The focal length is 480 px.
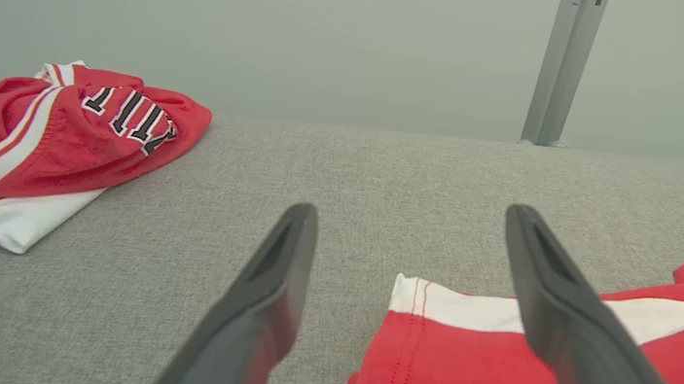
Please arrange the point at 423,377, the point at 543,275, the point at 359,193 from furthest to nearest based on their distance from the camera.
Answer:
the point at 359,193, the point at 423,377, the point at 543,275

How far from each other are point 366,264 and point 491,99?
1.797 ft

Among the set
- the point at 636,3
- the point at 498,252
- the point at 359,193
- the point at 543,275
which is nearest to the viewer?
the point at 543,275

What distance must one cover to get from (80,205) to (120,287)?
0.08 m

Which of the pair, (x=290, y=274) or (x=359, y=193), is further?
(x=359, y=193)

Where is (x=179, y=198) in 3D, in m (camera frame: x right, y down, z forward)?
(-0.107, 0.004, 0.329)

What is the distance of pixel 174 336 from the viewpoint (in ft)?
0.77

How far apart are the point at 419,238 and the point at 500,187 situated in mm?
107

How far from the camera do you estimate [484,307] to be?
0.22m

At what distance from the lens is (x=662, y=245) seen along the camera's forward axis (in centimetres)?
31.3

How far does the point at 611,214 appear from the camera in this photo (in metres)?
0.34

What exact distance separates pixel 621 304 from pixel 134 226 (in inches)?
10.73

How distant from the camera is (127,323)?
0.24 m

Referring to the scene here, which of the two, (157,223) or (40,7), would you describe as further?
(40,7)

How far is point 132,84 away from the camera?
0.41 m

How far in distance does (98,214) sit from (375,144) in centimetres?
22.4

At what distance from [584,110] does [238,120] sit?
1.894 feet

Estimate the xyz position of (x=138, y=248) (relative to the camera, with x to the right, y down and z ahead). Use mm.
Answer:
(-115, 32, 285)

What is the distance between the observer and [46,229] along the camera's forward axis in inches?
11.33

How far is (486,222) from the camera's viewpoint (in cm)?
32.2

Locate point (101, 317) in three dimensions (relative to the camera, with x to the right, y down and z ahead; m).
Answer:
(-0.116, 0.061, 0.243)

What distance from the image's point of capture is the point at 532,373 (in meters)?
0.17
